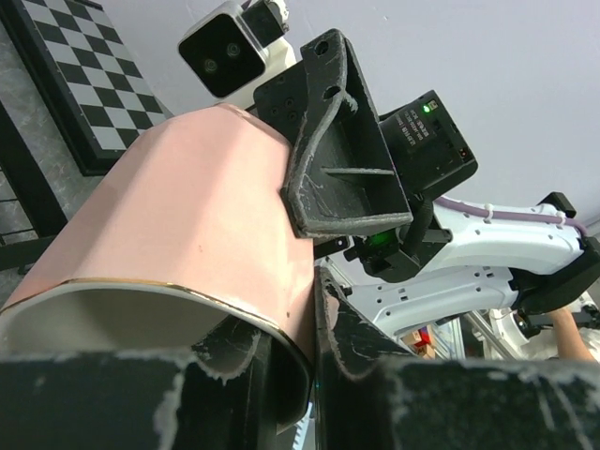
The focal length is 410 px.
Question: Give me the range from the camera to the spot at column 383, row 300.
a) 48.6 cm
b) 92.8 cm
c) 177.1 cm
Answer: a

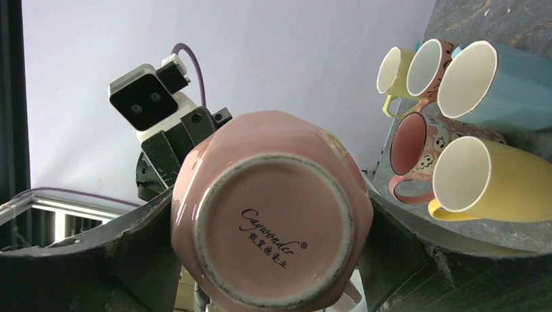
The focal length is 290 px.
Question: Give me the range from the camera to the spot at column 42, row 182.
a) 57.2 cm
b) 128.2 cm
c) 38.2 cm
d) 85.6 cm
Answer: d

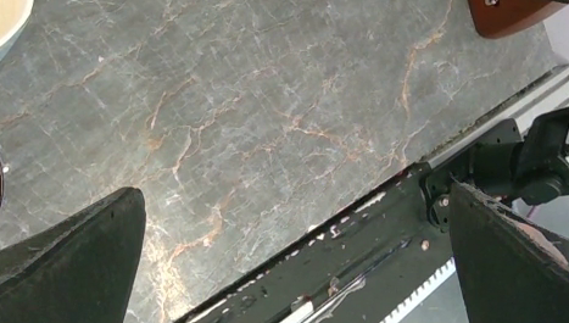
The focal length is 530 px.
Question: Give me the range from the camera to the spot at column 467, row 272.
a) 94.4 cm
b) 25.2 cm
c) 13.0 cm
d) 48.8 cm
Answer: c

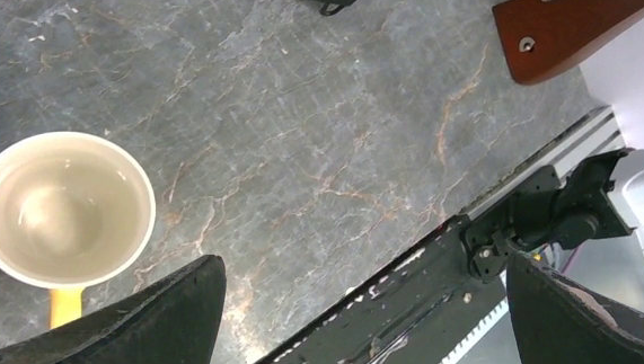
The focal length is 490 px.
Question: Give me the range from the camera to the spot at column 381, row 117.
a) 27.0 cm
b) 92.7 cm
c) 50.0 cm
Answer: c

